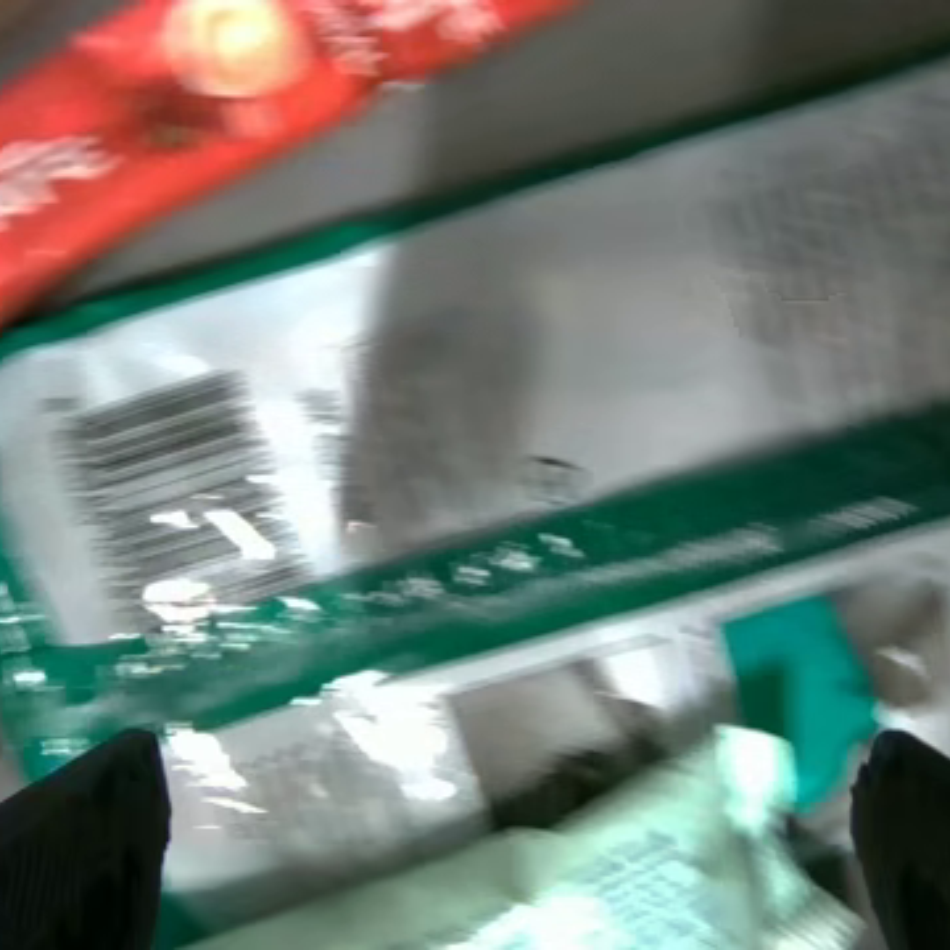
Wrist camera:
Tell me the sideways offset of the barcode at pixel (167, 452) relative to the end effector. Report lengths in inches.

Just about 2.2 inches to the left.

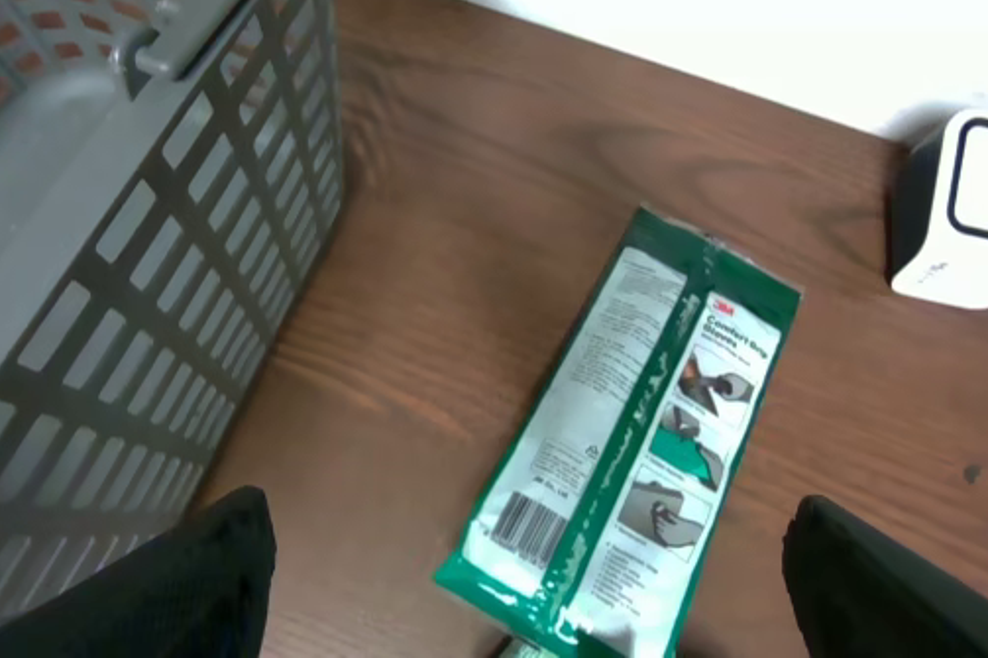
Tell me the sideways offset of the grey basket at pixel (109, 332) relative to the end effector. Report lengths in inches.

Just about 5.3 inches to the left.

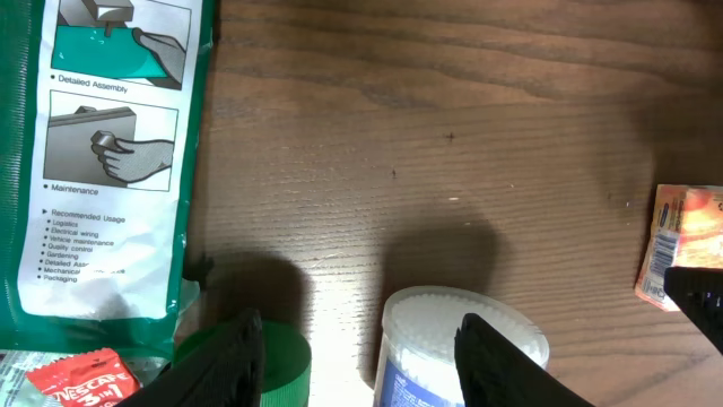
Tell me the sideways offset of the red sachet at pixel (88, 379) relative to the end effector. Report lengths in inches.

Just about 4.8 inches to the left.

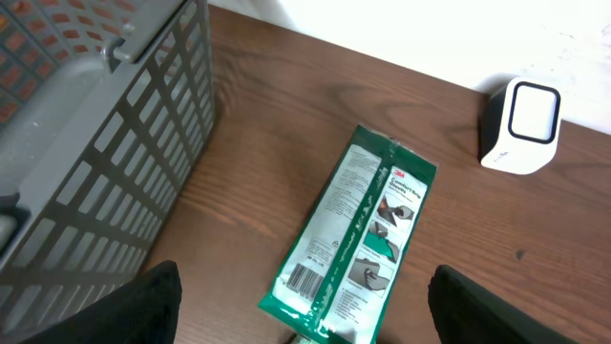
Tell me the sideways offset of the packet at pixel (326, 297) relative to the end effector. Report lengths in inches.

Just about 0.9 inches to the right.

